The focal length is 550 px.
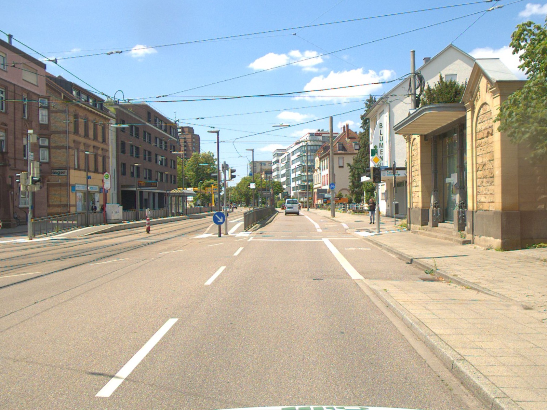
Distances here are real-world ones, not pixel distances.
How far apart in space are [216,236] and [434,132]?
11632 mm

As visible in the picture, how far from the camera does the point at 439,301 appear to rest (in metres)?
8.26

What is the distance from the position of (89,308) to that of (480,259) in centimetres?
973

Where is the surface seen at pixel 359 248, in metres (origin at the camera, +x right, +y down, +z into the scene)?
(3.08, 1.49, 19.73)

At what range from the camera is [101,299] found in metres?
9.18

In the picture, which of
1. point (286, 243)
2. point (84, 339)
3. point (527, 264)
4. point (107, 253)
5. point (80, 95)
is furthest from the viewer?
point (80, 95)

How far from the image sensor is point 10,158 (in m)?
46.9

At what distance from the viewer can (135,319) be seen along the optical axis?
7.45 metres

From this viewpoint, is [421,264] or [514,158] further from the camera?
[514,158]

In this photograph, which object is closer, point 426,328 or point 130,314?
point 426,328

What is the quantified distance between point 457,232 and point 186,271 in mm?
10544

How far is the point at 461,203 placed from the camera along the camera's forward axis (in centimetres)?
1914

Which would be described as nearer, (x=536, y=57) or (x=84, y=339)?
(x=84, y=339)

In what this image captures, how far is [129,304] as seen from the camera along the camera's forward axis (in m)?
8.60

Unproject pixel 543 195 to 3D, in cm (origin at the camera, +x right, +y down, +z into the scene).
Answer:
(749, -25, 1503)

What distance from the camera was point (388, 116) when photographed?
157ft

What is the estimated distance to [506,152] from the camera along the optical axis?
15.0 meters

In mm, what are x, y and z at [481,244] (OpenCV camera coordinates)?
(6443, 1161, 16851)

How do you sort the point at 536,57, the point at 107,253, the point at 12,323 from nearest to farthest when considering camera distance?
the point at 12,323 < the point at 536,57 < the point at 107,253

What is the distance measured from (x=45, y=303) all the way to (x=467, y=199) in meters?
14.7

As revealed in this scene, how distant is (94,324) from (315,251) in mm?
11858

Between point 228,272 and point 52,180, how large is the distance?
52533mm

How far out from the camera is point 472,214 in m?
17.5
